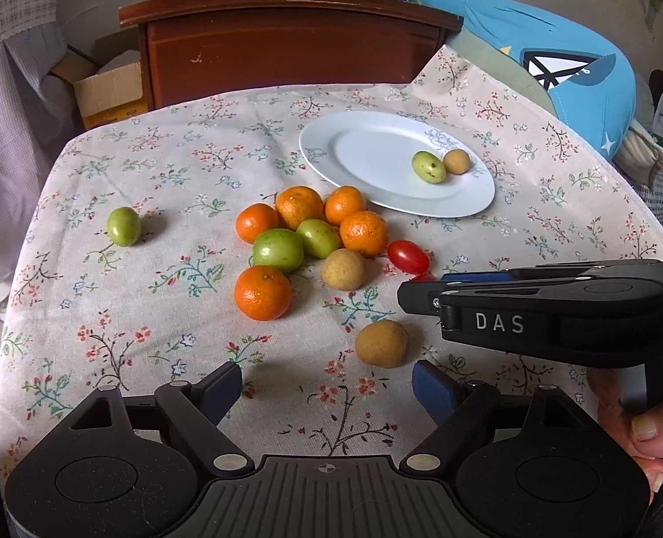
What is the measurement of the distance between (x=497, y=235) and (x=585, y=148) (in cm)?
19.4

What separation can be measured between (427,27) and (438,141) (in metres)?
0.23

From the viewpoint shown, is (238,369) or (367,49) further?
(367,49)

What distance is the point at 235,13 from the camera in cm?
30.8

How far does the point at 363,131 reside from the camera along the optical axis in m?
0.36

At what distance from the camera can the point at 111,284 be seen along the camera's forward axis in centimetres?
19.1

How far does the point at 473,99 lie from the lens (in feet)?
1.36

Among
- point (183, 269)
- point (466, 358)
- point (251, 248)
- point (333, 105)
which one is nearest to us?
point (466, 358)

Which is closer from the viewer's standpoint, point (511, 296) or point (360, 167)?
point (511, 296)

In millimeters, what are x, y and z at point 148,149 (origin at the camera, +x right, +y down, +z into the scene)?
(-203, -136, 311)

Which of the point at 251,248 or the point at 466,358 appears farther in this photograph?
the point at 251,248

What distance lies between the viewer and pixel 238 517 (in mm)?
42

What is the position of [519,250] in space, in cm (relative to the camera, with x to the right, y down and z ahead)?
(16.9, -1.9, 26.3)

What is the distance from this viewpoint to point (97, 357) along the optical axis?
15.5 centimetres

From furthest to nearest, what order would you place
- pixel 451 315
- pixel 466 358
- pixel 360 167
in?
pixel 360 167, pixel 466 358, pixel 451 315

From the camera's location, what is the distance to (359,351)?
0.17 m

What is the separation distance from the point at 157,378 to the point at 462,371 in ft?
0.57

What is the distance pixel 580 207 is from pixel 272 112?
1.328 feet

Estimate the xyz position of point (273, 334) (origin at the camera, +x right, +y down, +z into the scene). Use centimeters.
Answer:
(-3.3, 3.7, 18.4)

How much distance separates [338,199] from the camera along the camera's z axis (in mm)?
236

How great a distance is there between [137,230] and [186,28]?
291mm

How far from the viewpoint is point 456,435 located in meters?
0.07

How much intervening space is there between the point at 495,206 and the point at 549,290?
0.798 ft
